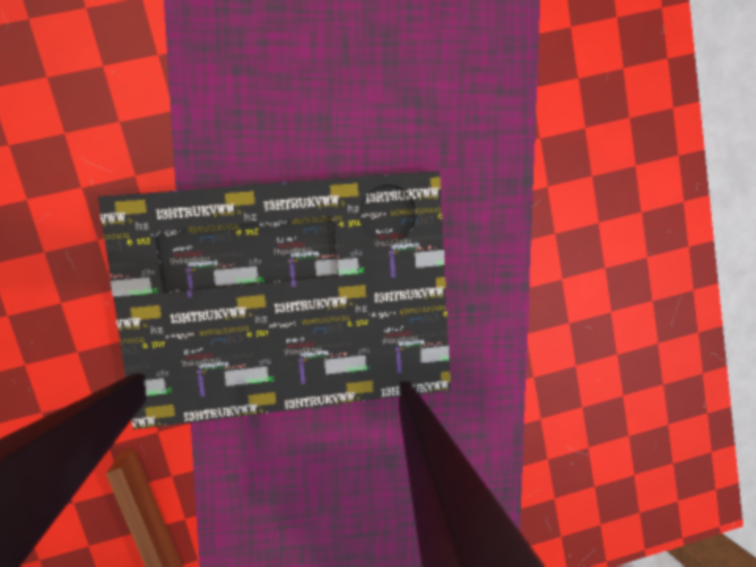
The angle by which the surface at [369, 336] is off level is 0 degrees.
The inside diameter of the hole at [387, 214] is 0.034 m.
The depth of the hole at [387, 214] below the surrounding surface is 0.006 m.
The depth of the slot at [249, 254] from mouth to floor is 0.006 m.
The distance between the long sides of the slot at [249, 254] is 0.035 m.
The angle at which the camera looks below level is 76 degrees.
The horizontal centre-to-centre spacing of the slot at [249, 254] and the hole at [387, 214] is 0.083 m.
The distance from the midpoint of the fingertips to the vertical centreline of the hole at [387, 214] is 0.090 m.
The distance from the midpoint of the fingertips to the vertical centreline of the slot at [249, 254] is 0.043 m.
